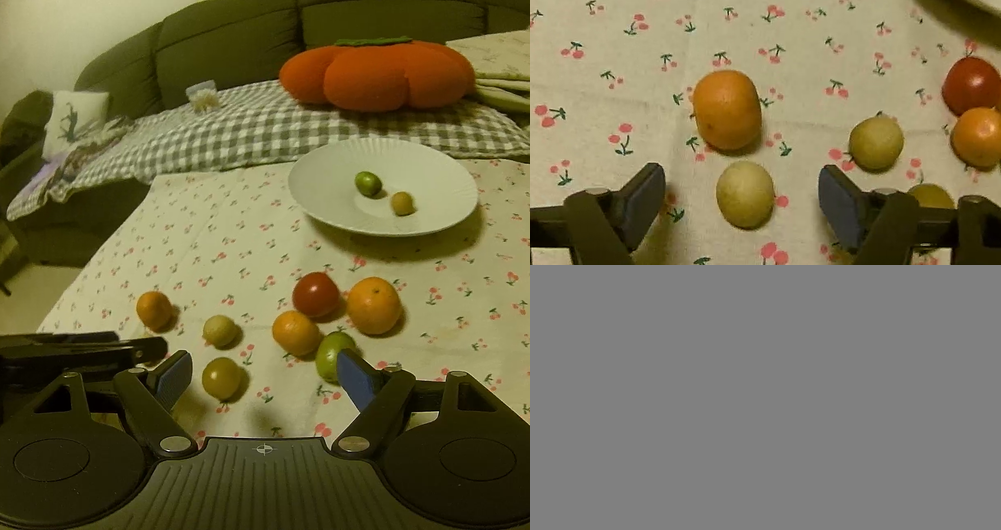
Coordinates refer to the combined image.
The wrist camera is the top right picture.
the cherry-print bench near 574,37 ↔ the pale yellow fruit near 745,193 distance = 13.6 centimeters
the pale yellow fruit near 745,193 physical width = 2.4 centimeters
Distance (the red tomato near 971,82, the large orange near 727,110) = 14.6 centimeters
